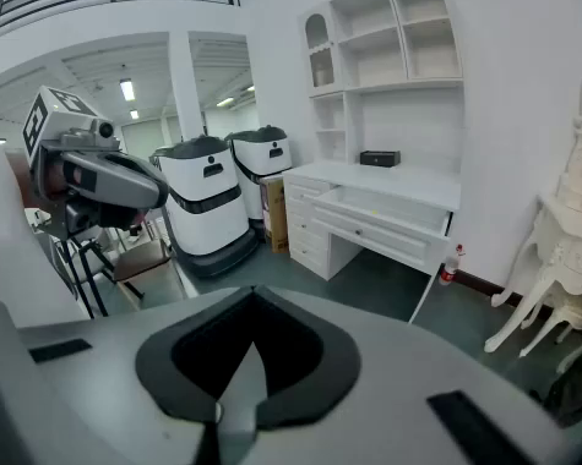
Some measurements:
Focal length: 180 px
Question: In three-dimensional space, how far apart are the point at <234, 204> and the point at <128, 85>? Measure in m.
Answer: 2.88

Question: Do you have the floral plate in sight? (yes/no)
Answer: no

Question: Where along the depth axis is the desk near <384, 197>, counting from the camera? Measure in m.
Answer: 0.81

